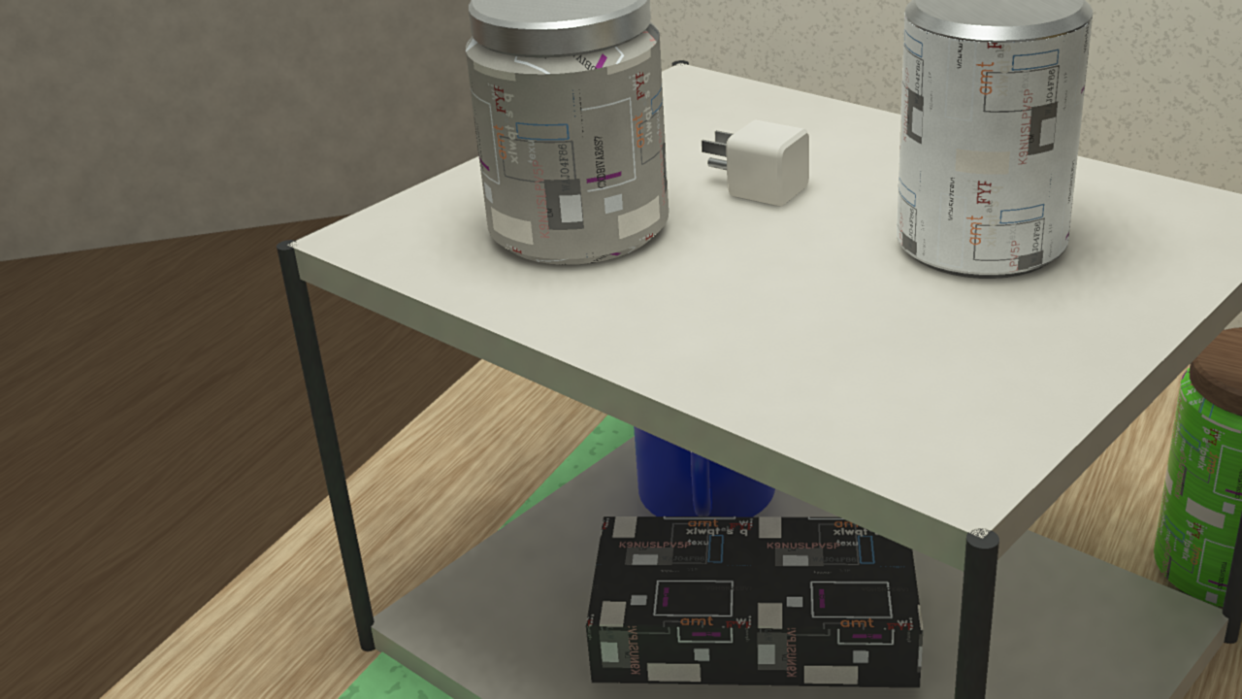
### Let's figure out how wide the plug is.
roughly 3.7 centimetres

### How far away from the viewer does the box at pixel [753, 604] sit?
About 73.2 centimetres.

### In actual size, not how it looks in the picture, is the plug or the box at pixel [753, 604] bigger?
The box, at its longest.

